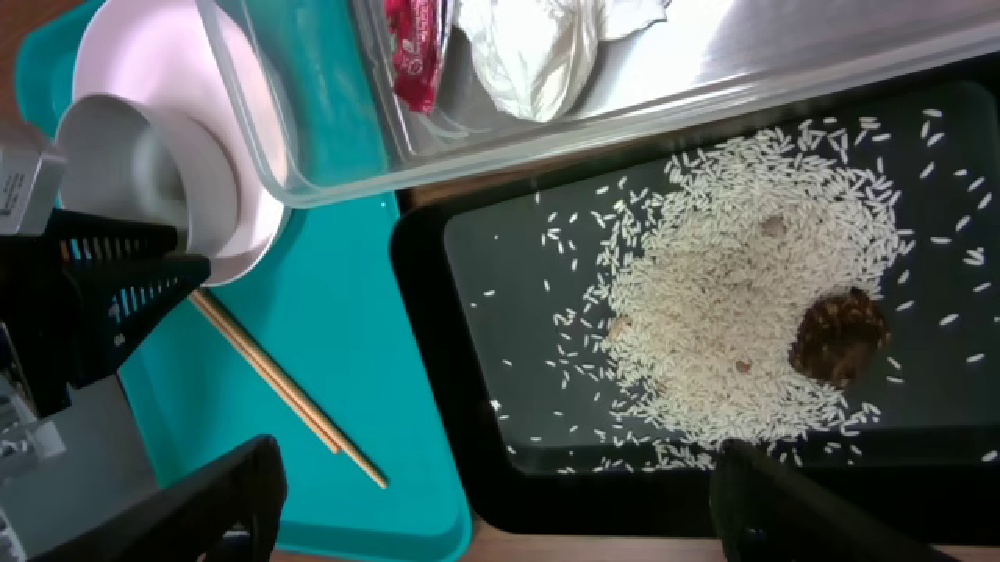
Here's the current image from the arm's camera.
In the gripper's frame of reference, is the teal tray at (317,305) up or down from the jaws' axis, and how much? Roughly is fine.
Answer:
The up/down move of the end effector in its own frame that lines it up with the teal tray at (317,305) is 9 cm down.
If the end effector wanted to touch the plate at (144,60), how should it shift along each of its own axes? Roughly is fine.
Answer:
The hand-frame displacement from the fingertips to the plate at (144,60) is 24 cm left, 7 cm up and 29 cm forward.
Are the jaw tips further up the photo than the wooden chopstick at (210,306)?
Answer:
No.
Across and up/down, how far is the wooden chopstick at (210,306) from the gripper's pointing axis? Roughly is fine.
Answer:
In gripper coordinates, pointing the fingers straight at the wooden chopstick at (210,306) calls for a shift of 21 cm left and 10 cm down.
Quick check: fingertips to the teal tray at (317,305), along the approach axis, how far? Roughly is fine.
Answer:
Roughly 23 cm.
